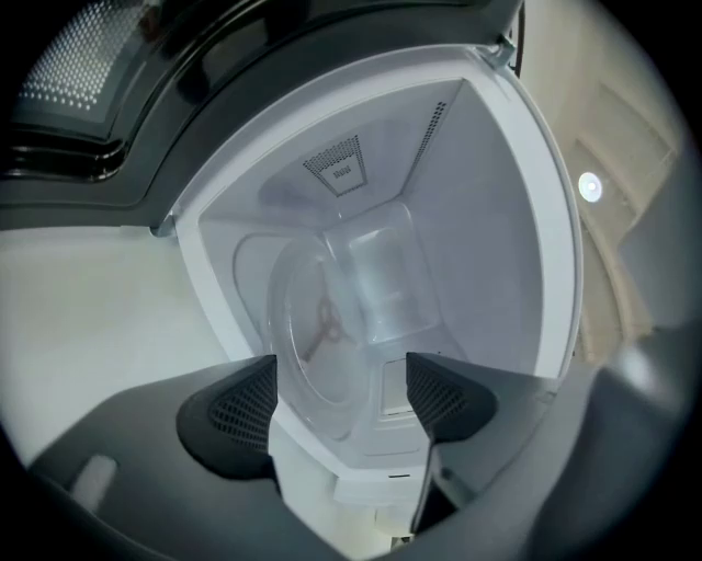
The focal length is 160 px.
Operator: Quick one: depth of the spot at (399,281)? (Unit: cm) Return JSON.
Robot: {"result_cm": 32.4}
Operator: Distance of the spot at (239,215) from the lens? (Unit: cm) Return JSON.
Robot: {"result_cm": 10.8}
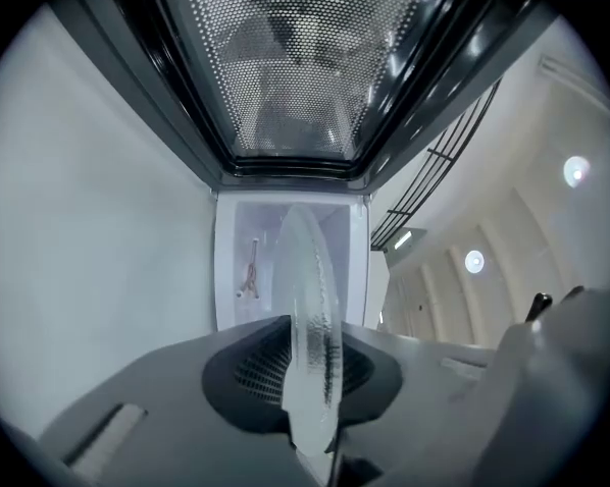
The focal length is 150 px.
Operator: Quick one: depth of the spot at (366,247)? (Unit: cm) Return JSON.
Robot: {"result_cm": 22.7}
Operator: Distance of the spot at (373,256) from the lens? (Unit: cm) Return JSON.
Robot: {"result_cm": 389.7}
